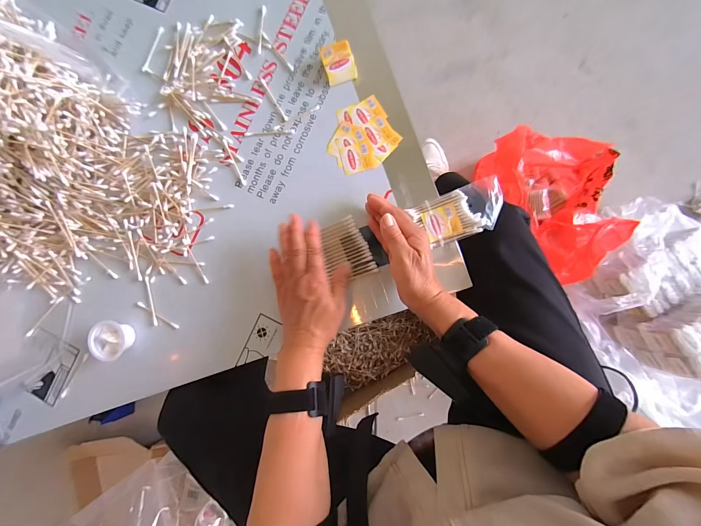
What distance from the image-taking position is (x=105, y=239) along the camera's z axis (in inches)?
17.41

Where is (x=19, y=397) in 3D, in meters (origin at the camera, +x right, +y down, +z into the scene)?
(-0.493, 0.200, 0.445)

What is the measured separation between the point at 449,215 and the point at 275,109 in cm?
29.0

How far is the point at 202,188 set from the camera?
0.431 meters

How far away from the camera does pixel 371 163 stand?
0.417 m

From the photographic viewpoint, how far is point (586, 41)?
0.821 meters

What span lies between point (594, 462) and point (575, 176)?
0.763 m

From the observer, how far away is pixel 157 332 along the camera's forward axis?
0.434 m

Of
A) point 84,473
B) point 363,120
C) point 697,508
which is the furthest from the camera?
point 84,473

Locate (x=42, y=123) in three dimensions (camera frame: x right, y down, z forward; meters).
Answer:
(-0.376, -0.170, 0.366)

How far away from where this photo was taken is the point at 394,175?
0.413 meters

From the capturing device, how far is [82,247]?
44.1cm

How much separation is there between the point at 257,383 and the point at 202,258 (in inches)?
7.83

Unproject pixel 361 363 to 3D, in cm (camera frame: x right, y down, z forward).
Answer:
(2.9, 26.7, 79.2)

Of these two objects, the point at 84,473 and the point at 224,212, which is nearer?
the point at 224,212

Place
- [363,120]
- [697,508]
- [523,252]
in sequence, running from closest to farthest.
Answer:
1. [697,508]
2. [523,252]
3. [363,120]

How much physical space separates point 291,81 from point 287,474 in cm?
48.6

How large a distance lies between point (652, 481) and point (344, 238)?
34.4 cm

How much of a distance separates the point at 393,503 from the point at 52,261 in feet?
1.819

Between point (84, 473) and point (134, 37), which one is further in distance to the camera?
point (84, 473)

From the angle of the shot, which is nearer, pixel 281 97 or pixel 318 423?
pixel 318 423

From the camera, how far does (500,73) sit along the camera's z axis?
849 mm

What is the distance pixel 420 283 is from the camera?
1.069ft
